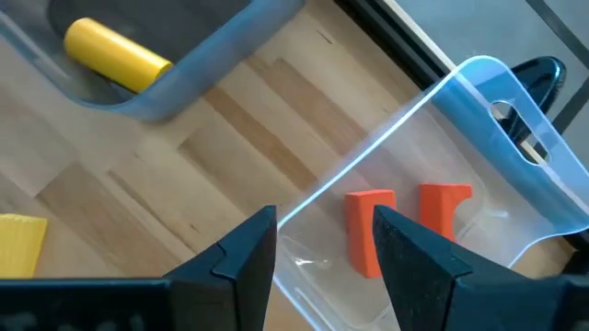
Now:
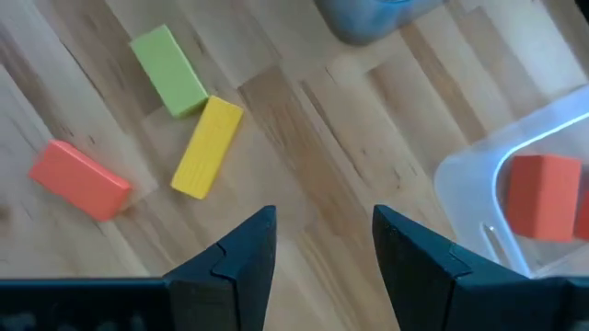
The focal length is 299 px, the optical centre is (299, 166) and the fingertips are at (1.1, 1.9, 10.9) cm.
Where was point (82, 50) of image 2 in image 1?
out of view
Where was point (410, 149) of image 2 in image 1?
[242, 211]
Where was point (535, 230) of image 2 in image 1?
[367, 270]
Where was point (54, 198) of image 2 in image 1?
out of view
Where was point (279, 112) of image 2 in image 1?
[90, 210]
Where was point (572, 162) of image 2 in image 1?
[387, 193]
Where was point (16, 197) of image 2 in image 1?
out of view
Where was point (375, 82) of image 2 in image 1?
[190, 153]
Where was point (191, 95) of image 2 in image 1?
out of view
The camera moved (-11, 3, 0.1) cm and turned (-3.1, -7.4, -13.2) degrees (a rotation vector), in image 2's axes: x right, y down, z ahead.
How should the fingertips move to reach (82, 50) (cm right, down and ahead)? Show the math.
Match in image 1: out of view, so can't triangulate
Estimated depth ≈ 22.4 cm
Right of the camera ≈ -16.5 cm
Down from the camera ≈ -8.8 cm
Offset = (right, down, depth) - fingertips = (-16.5, -8.8, 22.4) - (1.1, 1.9, 10.9) = (-17.6, -10.7, 11.5) cm
Would the fingertips close on that exact spot? no
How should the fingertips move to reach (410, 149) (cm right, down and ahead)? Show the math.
Match in image 1: (242, 211)
Lens distortion: small
Corrected for the turn = (242, 211) rotated by (3.1, 7.4, 13.2) degrees = (274, 185)
Disparity in x = 274 - 410 = -136 px
Pixels from centre = 274 - 299 = -25 px
Depth = (focal length * move right - pixels from centre * move ahead) / disparity = (299 * (-11) - (-25) * 0.1) / (-136) = (-3289 - (-2.5)) / (-136) = -3286.5 / (-136) = 24.2 cm
Right of the camera = (x - centre x) * depth / focal length = (410 - 299) * 24.2 / 299 = 9.0 cm
Down from the camera = (y - centre y) * depth / focal length = (149 - 166) * 24.2 / 299 = -1.4 cm
Offset = (right, down, depth) - fingertips = (9.0, -1.4, 24.2) - (1.1, 1.9, 10.9) = (7.9, -3.3, 13.3) cm
Would the fingertips close on that exact spot? no
